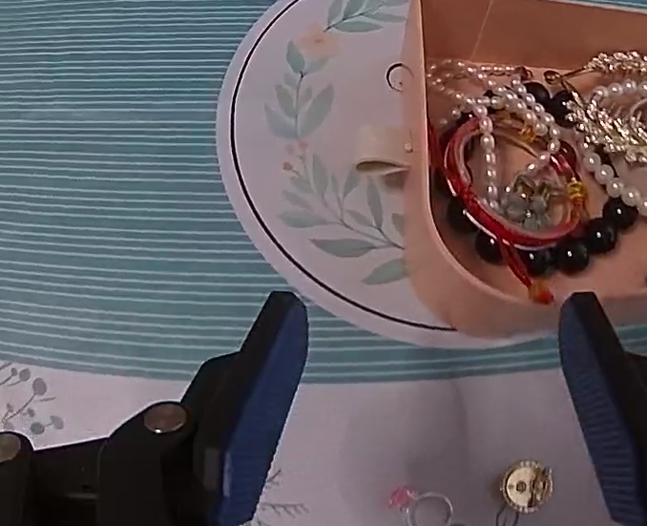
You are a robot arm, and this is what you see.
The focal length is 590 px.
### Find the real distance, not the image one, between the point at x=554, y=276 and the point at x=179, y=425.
about 172 mm

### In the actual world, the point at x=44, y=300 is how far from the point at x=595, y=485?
about 222 mm

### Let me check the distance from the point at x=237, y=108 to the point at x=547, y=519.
about 207 mm

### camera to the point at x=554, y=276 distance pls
about 216 mm

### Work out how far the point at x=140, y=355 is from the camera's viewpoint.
about 213 mm

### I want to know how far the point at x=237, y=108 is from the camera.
about 248 mm

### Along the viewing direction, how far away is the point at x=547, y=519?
about 190 mm

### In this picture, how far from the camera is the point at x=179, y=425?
about 86 mm

